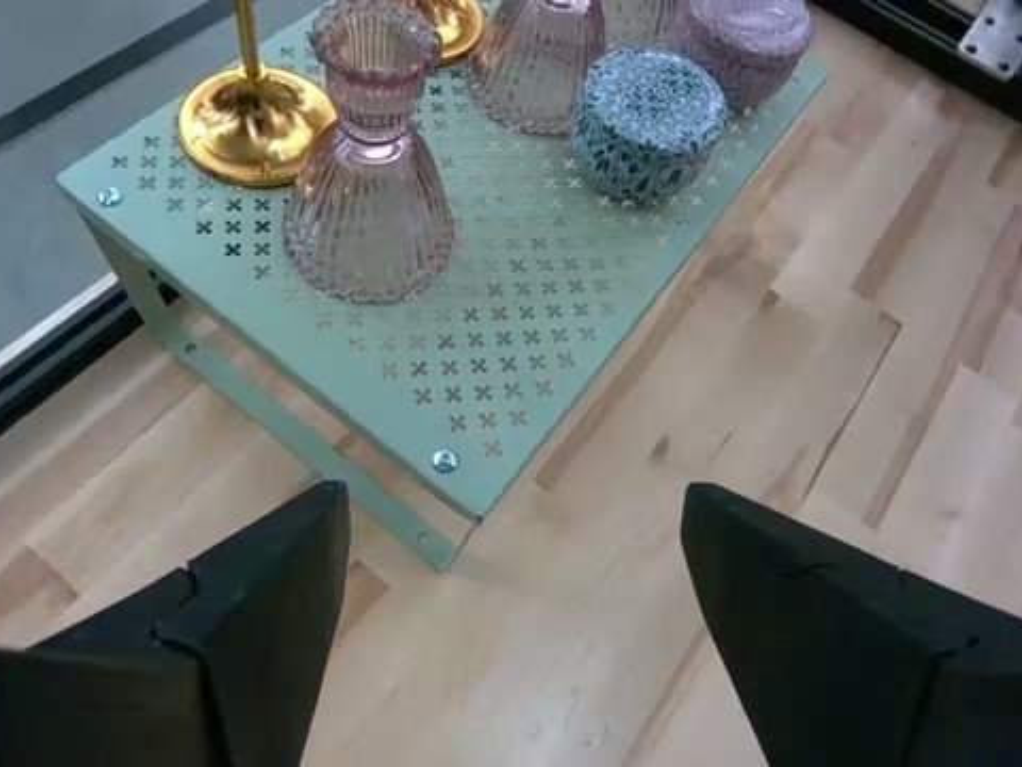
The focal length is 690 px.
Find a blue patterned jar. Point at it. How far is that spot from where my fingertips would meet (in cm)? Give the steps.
Where the fingertips would meet: pixel (521, 511), depth ≈ 11.0 cm
Blue patterned jar: pixel (648, 124), depth ≈ 27.5 cm
Ahead = object depth - fingertip depth = 27.5 - 11.0 = 16.5 cm
Right of the fingertips ≈ 6.6 cm
Down from the fingertips ≈ -12.6 cm
Total distance = sqrt(ahead^2 + right^2 + down^2) = sqrt(16.5^2 + 6.6^2 + (-12.6)^2) = 21.8 cm
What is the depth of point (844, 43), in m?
0.605
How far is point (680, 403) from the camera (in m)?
0.423
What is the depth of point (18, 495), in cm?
35.0
